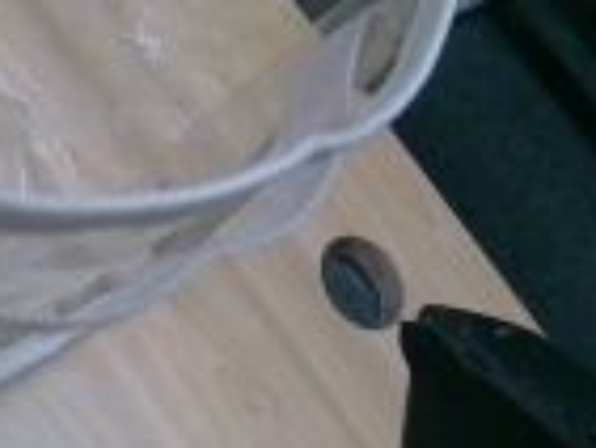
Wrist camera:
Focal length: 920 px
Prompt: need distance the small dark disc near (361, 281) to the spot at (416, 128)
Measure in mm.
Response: Roughly 1199 mm.

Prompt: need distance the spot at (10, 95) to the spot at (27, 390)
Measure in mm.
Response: Roughly 134 mm.

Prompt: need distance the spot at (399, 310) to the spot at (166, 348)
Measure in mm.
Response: Roughly 135 mm.

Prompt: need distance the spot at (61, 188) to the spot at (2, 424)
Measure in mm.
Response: Roughly 110 mm.

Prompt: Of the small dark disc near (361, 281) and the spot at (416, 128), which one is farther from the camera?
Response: The spot at (416, 128) is further.

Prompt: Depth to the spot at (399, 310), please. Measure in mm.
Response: That's 475 mm.

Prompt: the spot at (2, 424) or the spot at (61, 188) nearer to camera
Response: The closer one is the spot at (2, 424).

